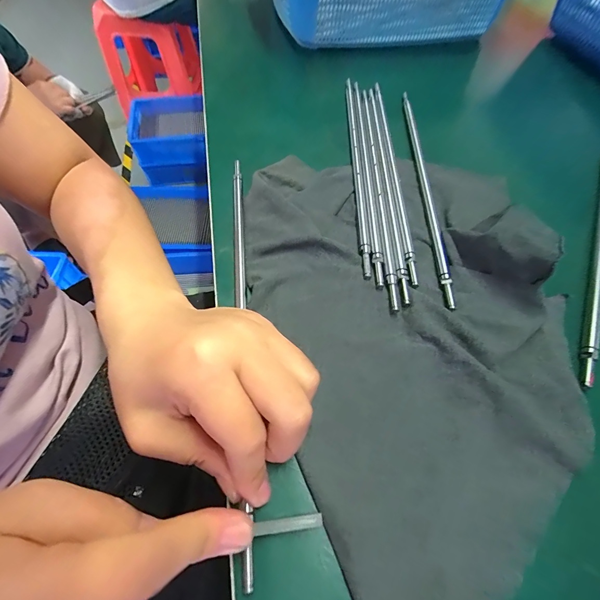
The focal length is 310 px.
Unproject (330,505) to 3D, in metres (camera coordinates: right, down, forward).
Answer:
(0.014, 0.095, 0.143)

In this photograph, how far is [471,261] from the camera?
21.5 cm

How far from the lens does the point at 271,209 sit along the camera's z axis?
9.05 inches

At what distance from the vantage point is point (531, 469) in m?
0.16

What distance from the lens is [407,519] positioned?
14.5 cm

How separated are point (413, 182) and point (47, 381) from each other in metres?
0.34

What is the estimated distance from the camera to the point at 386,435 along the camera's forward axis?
16.6 centimetres

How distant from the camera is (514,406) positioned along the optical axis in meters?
0.17

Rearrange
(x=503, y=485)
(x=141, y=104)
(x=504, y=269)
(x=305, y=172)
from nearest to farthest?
(x=503, y=485) < (x=504, y=269) < (x=305, y=172) < (x=141, y=104)

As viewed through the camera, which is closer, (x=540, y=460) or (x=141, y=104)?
(x=540, y=460)

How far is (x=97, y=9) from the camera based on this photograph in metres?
0.98

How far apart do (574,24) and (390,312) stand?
48.6 cm

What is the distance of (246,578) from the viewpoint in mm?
130

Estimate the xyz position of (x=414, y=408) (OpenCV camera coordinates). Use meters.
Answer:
(0.065, 0.061, 0.174)

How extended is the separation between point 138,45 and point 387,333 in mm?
1662

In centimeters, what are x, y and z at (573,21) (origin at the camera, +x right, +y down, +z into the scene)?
(33.9, -34.4, 38.0)

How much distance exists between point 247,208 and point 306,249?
0.06 meters

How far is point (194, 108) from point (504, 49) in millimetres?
1042

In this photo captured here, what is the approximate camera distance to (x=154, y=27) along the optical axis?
1022mm

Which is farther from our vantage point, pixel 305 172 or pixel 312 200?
pixel 305 172

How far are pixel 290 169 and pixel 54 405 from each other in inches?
10.50

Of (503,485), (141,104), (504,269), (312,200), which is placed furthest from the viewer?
(141,104)

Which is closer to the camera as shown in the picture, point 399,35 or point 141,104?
point 399,35
